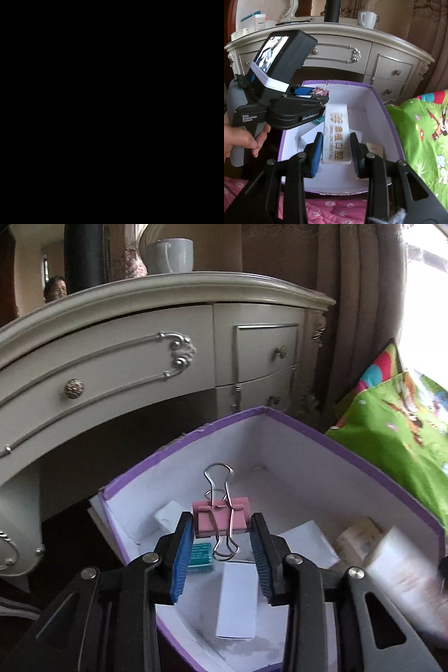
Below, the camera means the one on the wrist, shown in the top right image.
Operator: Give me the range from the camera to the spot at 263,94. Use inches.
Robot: about 3.0in
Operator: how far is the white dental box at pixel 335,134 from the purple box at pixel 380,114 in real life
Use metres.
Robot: about 0.210m
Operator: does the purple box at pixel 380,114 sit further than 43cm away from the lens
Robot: no
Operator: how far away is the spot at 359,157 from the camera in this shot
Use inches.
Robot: about 3.0in
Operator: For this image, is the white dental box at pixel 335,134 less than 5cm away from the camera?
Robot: no
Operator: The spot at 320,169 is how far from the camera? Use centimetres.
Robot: about 23.8cm
